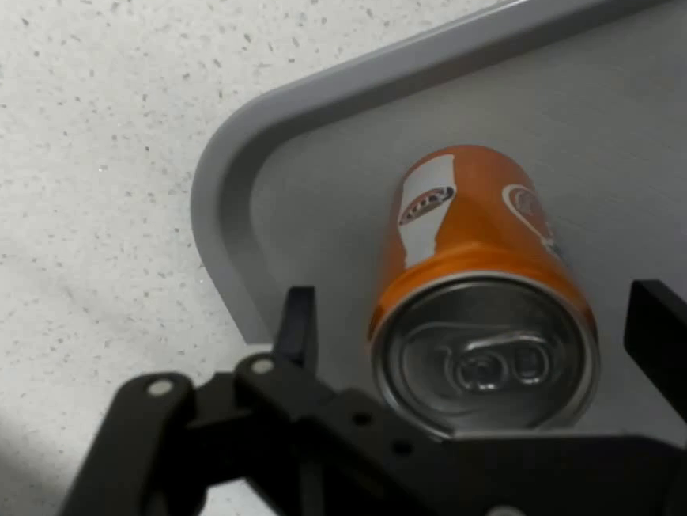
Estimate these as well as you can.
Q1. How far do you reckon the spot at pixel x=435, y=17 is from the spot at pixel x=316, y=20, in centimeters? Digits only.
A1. 4.3

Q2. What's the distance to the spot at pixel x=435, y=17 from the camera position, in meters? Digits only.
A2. 0.202

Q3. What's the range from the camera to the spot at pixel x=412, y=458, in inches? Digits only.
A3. 3.2

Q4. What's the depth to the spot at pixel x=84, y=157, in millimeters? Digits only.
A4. 245

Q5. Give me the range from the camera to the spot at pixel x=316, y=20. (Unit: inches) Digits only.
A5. 8.2

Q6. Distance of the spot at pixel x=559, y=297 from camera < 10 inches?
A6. Yes.

